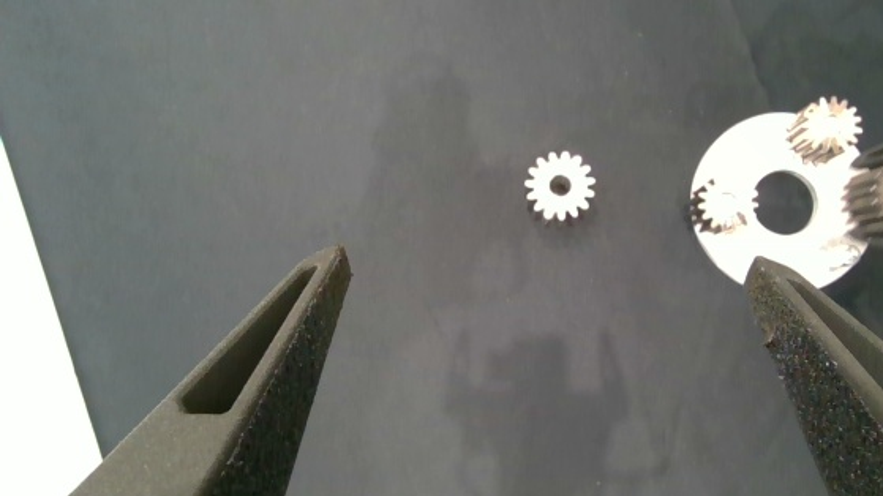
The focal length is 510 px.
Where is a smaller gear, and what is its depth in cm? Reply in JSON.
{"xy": [823, 133], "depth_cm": 37.8}
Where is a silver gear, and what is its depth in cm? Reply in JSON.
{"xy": [559, 182], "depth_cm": 39.3}
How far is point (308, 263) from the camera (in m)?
0.115
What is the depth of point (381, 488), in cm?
38.4
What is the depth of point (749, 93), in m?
0.406
